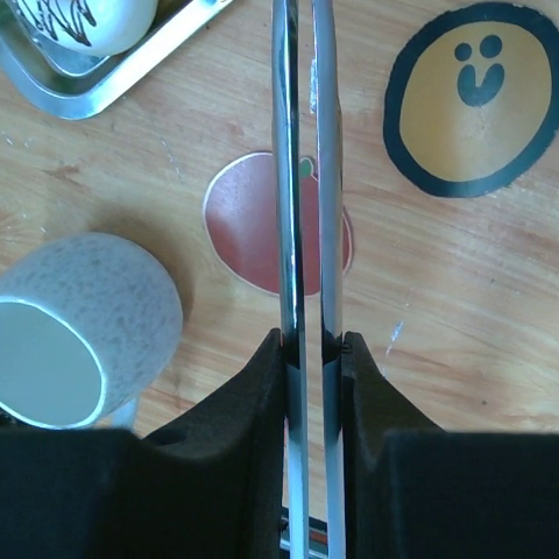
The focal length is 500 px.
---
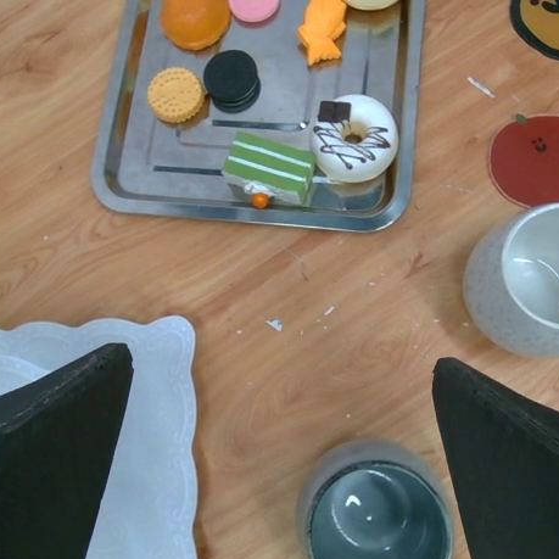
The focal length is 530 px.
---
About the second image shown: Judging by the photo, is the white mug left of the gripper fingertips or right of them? Right.
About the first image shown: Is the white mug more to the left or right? Left.
